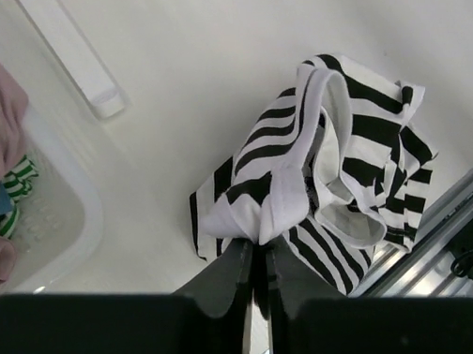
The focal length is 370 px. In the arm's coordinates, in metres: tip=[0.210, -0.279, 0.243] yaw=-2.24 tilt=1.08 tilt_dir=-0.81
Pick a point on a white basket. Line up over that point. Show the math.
White basket: pixel (50, 231)
Spot straight below the gripper: (203, 248)
Offset right in the image ≈ -0.142 m
Offset up in the image ≈ 0.012 m
Image right, in the arm's axes = (cos(yaw), sin(yaw)) = (cos(-2.24), sin(-2.24)) = (-0.620, -0.784)
Image up, in the arm's axes = (-sin(yaw), cos(yaw)) = (0.784, -0.620)
Move = offset right · image right + offset up · image up = -0.142 · (-0.620, -0.784) + 0.012 · (0.784, -0.620) = (0.097, 0.104) m
Goal = tip + move = (0.210, -0.279) + (0.097, 0.104) = (0.307, -0.175) m
Length of the move = √(0.097² + 0.104²) = 0.142 m
Lined up before the move (within 0.02 m)? 0.142 ≥ 0.02, so no
